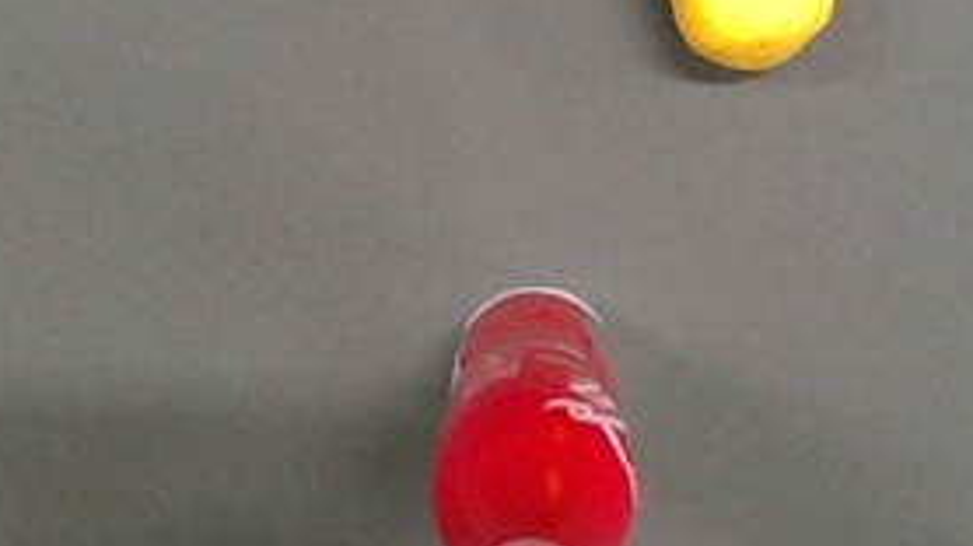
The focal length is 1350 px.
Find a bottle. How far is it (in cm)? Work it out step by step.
Location: (533, 488)
Opposite edges: (432, 497), (635, 497)
Apparent size = 635 − 432 = 203 px
Real size ≈ 4.8 cm
Depth = focal length × real size ÷ apparent size = 1350 × 4.8 ÷ 203 = 31.9 cm
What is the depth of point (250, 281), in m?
0.441
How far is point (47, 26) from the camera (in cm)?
42.6
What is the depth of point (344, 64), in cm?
42.9
